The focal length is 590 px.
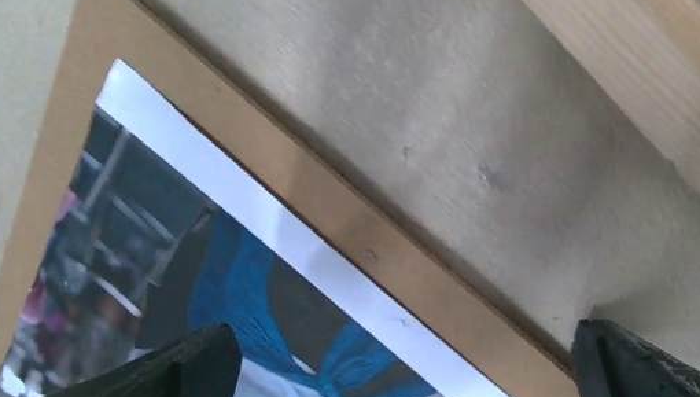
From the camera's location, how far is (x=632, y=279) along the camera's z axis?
5.15 inches

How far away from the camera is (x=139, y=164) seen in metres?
0.184

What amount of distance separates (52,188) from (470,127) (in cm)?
14.3

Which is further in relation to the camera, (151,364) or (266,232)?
(266,232)

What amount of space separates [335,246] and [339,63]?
0.166 feet

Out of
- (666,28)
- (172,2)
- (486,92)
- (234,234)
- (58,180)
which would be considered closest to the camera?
(666,28)

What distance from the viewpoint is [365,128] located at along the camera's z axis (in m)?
0.147

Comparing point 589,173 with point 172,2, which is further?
point 172,2

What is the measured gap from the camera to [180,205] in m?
0.183

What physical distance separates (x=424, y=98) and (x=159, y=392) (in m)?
0.082

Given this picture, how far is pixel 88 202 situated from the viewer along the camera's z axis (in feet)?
0.657

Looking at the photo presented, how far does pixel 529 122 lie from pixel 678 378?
62 millimetres

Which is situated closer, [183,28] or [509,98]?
[509,98]

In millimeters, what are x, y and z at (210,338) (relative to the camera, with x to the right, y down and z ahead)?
(-30, 31, 135)

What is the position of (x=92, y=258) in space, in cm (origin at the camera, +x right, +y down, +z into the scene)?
(-8.5, 2.1, 21.0)

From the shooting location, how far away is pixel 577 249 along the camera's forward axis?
5.29 inches

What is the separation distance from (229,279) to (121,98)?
0.195ft

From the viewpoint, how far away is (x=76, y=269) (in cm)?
21.7

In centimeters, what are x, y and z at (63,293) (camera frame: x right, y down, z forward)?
(-10.1, 3.4, 22.6)

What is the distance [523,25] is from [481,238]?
52mm

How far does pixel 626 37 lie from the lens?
4.42 inches

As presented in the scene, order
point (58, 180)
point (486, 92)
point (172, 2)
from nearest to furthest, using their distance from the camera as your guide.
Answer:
1. point (486, 92)
2. point (172, 2)
3. point (58, 180)

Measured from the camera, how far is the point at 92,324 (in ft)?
0.743
